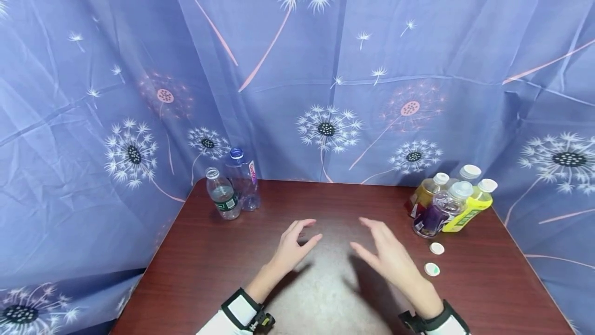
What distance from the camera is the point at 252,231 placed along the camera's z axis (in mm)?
661

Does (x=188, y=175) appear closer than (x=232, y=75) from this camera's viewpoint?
No

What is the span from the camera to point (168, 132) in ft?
2.04

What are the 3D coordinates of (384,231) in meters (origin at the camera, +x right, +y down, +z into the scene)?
(0.177, 0.142, 0.440)

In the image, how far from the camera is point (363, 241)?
63.3 cm

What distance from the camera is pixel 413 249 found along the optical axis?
0.60 m

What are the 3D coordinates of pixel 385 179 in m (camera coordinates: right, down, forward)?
(0.300, 0.046, 0.734)

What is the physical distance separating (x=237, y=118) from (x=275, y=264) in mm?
401

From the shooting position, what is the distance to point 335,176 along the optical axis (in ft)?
2.45

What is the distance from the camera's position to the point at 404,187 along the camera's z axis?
0.79 metres

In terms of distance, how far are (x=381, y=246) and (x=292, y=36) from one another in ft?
1.56

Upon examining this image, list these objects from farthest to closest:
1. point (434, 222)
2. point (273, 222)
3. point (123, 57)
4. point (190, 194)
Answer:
point (190, 194), point (273, 222), point (434, 222), point (123, 57)

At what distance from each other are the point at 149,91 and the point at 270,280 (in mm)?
563

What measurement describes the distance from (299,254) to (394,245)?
19.5 cm

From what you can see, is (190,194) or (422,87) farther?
(190,194)

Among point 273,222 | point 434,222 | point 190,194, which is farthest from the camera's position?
point 190,194

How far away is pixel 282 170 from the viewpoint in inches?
29.38

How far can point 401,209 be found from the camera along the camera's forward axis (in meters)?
0.69

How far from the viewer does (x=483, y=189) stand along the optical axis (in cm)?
50.9

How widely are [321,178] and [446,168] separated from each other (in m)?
0.38

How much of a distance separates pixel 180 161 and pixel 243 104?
0.32 meters

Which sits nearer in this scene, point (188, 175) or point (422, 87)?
point (422, 87)

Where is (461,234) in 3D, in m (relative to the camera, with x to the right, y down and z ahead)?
(0.474, 0.213, 0.629)
